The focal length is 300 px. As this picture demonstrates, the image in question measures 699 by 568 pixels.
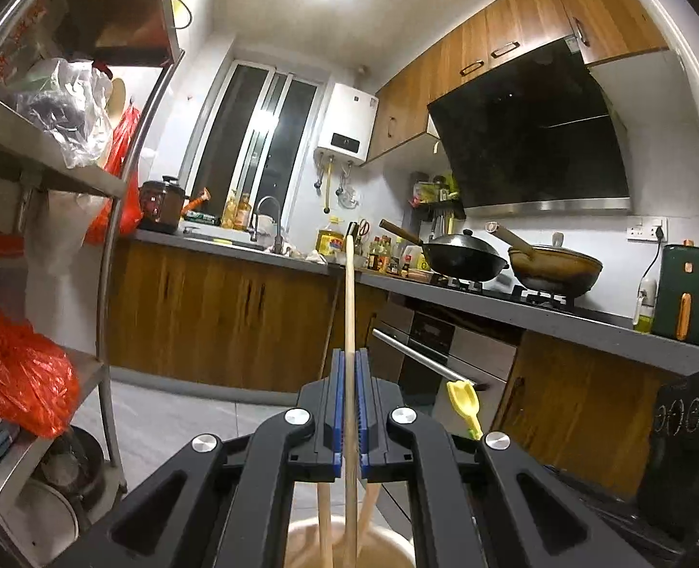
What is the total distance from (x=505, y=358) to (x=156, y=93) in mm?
1002

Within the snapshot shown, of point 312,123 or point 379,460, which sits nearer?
point 379,460

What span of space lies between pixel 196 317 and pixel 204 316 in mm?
41

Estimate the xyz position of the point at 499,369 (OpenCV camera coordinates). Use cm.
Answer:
(31.6, 17.9, 55.4)

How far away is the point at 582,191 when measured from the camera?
0.79 m

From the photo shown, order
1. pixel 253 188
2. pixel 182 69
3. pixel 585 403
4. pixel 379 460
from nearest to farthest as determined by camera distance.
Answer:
pixel 379 460, pixel 585 403, pixel 182 69, pixel 253 188

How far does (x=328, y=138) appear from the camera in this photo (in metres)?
1.78

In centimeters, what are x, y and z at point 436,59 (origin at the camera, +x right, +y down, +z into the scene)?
(48.1, -124.5, 124.4)

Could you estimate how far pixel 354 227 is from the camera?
1869mm

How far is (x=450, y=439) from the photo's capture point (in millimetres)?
69

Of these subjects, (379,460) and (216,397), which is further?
(216,397)

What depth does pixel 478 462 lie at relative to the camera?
0.212 ft

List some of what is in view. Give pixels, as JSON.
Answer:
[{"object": "cream holder", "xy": [394, 557]}, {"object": "wooden chopstick", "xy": [349, 299]}]

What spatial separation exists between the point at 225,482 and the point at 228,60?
2.45 meters

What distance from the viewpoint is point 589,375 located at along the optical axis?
0.36 meters

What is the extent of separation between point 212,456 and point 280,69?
2.56 meters

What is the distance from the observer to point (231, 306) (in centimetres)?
131.1

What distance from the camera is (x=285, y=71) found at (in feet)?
6.16
